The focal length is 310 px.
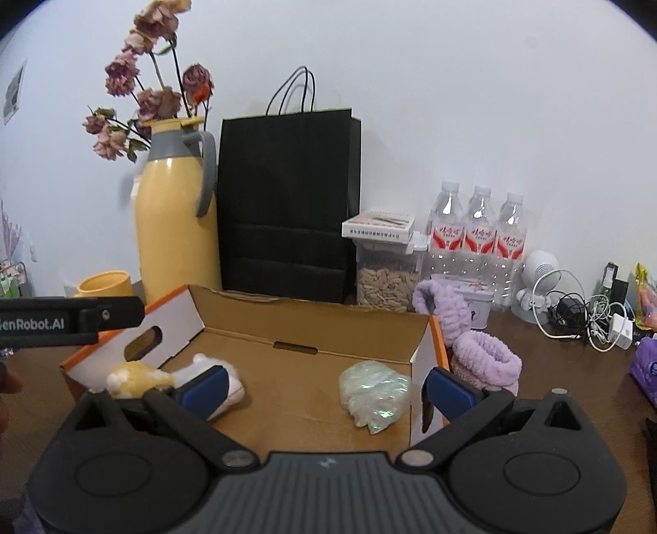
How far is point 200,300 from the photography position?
40.1cm

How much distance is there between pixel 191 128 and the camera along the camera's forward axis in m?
0.383

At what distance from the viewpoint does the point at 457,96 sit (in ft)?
1.461

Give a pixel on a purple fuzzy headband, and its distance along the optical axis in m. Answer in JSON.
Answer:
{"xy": [484, 361], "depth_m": 0.298}

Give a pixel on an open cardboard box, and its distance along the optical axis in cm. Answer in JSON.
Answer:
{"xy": [312, 324], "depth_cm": 37.8}

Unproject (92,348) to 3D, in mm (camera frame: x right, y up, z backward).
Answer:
(-236, -51, -235)

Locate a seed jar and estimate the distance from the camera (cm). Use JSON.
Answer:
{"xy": [386, 271], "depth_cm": 47.8}

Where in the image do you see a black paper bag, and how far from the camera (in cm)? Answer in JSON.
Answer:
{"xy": [287, 201], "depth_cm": 49.8}

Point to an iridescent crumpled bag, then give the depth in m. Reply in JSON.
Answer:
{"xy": [375, 392], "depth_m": 0.256}

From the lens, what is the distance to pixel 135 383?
22.4 cm

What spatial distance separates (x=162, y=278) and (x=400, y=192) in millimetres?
445

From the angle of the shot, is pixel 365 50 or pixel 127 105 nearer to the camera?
pixel 365 50

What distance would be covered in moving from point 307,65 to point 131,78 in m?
0.376

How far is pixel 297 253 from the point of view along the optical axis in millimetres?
522

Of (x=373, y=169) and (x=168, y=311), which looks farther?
(x=373, y=169)

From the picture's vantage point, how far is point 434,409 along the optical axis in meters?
0.222

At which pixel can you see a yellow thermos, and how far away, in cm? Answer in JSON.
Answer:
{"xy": [176, 222], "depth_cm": 39.9}

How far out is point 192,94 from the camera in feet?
1.272

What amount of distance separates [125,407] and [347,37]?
2.203 feet

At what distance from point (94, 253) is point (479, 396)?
1.174 m

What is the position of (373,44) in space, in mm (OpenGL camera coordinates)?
(87, 493, -441)

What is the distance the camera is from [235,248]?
556 mm

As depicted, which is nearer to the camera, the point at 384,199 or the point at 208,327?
the point at 208,327
